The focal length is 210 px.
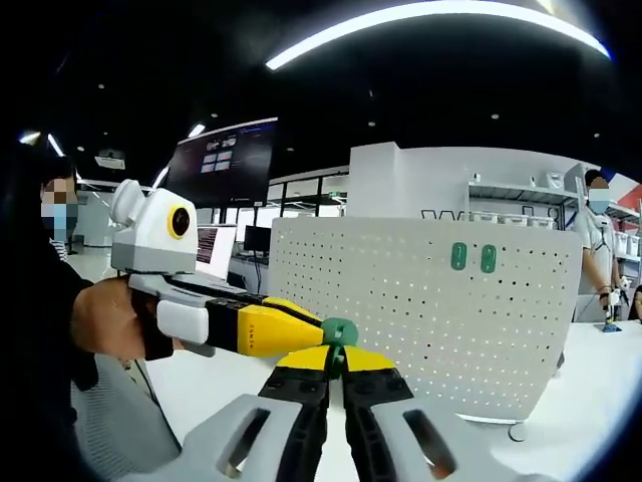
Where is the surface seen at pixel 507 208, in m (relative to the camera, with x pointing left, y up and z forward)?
(-2.156, 0.463, 1.920)

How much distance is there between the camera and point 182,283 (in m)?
0.128

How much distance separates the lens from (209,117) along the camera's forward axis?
233.9 cm

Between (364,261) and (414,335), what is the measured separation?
0.170 m

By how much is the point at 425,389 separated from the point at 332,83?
8.844 feet

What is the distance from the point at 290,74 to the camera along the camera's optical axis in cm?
181.0

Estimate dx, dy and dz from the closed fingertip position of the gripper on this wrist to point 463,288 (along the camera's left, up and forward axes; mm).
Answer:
(-203, -13, 163)

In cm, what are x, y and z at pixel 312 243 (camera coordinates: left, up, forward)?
(4.2, 0.6, 48.6)

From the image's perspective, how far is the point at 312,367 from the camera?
80mm

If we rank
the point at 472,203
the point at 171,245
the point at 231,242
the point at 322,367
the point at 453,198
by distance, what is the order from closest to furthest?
the point at 322,367 → the point at 171,245 → the point at 231,242 → the point at 472,203 → the point at 453,198

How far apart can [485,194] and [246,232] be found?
3124mm

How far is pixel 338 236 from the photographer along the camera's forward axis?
442 mm

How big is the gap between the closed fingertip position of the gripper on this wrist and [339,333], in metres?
0.007

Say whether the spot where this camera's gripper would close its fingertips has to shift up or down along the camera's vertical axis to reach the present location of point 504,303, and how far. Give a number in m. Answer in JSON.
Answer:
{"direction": "down", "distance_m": 0.036}

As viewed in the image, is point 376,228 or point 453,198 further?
point 453,198

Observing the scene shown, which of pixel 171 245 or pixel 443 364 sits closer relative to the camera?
pixel 171 245

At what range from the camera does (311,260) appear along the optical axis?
48.6cm

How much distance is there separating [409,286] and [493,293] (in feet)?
0.488

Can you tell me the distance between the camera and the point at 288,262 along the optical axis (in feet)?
1.751

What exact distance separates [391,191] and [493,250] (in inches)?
103.03

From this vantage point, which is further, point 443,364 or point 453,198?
point 453,198

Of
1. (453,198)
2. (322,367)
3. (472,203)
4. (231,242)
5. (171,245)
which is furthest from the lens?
(453,198)

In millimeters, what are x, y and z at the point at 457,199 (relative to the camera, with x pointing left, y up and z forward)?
(-1628, 601, 2345)

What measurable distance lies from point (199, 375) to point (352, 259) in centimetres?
43.4

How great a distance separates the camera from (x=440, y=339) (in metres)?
0.306

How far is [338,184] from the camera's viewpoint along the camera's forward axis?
13.347 ft

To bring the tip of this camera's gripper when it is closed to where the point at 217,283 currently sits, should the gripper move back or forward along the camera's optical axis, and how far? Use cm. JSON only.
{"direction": "forward", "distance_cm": 2.6}
